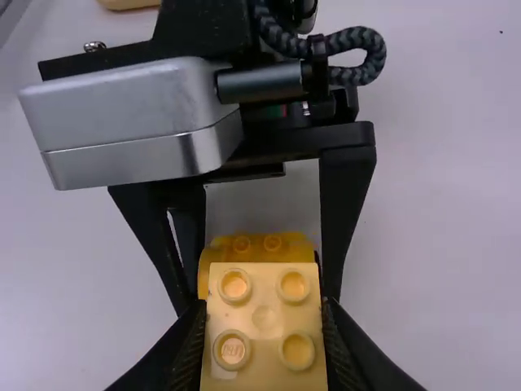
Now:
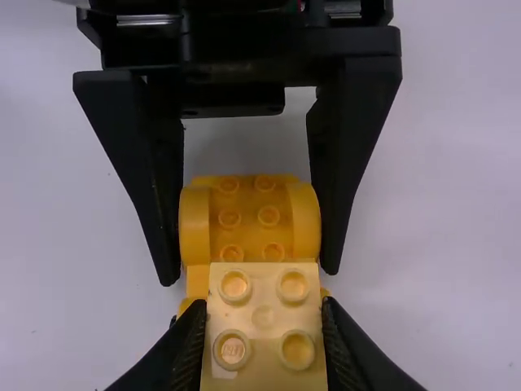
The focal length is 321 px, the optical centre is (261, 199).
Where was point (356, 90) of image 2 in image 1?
[339, 173]
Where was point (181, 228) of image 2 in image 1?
[200, 285]
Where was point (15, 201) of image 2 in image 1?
[68, 254]
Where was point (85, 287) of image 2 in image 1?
[125, 329]
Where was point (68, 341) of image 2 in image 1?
[111, 377]
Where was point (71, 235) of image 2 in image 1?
[112, 284]
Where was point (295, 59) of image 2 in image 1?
[287, 150]
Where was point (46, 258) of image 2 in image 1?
[93, 304]
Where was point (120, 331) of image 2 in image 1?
hidden
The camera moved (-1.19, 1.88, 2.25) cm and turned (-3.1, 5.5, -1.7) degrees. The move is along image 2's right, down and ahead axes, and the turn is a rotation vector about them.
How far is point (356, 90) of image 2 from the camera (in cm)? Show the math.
In image 1: (339, 173)
Lens distortion: small
Corrected for the turn = (339, 173) rotated by (3.1, -5.5, 1.7) degrees = (308, 158)
Parallax in y = 158 - 90 = 68 px
Pixels from centre = 158 - 199 = -41 px
Depth = (focal length · move down - pixels from centre · move ahead) / parallax = (321 · 1.88 - (-41) · 2.25) / 68 = (603.48 - (-92.25)) / 68 = 695.73 / 68 = 10.2 cm
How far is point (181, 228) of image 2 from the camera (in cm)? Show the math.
In image 1: (200, 285)
Lens distortion: small
Corrected for the turn = (200, 285) rotated by (3.1, -5.5, 1.7) degrees = (166, 266)
Parallax in y = 266 - 228 = 38 px
Pixels from centre = 266 - 199 = 67 px
Depth = (focal length · move down - pixels from centre · move ahead) / parallax = (321 · 1.88 - 67 · 2.25) / 38 = (603.48 - 150.75) / 38 = 452.73 / 38 = 11.9 cm
